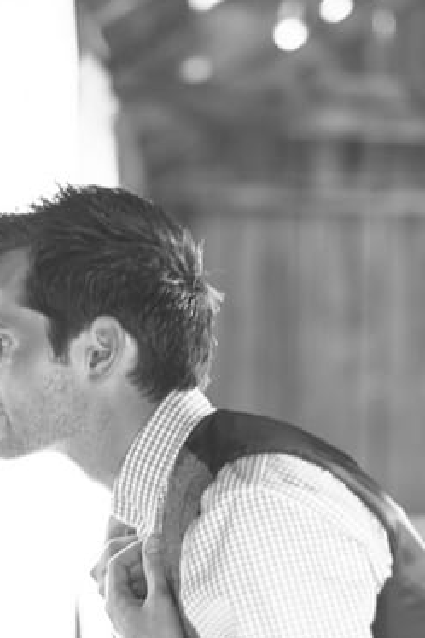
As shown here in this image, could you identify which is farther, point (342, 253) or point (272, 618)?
point (342, 253)

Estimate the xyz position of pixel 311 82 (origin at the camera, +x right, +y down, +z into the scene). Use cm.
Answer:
(50, -119, 759)

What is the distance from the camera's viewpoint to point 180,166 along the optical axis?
7973 mm

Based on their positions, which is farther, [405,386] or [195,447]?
[405,386]

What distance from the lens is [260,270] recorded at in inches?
314

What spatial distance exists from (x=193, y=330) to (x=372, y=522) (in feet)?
1.33

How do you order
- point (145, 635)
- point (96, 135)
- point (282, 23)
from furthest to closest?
point (282, 23)
point (96, 135)
point (145, 635)

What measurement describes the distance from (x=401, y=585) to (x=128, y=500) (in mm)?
343

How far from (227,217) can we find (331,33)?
1.11 m

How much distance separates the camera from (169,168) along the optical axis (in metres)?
7.98

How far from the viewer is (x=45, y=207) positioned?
179 centimetres

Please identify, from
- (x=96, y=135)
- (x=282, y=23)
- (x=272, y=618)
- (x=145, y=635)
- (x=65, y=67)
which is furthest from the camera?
(x=282, y=23)

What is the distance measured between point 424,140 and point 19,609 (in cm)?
605

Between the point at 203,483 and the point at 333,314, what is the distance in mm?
6444

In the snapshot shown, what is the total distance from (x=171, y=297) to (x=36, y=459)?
82cm

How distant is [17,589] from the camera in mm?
2385

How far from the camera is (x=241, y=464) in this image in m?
1.47

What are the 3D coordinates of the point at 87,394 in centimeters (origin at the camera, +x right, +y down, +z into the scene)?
(-15, 9, 174)

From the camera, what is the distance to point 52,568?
8.22 feet

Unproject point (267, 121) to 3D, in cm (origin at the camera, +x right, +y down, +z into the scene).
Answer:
(28, -102, 777)

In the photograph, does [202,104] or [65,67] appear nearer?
[65,67]

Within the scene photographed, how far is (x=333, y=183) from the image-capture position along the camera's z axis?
316 inches

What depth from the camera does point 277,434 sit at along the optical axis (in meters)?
1.52
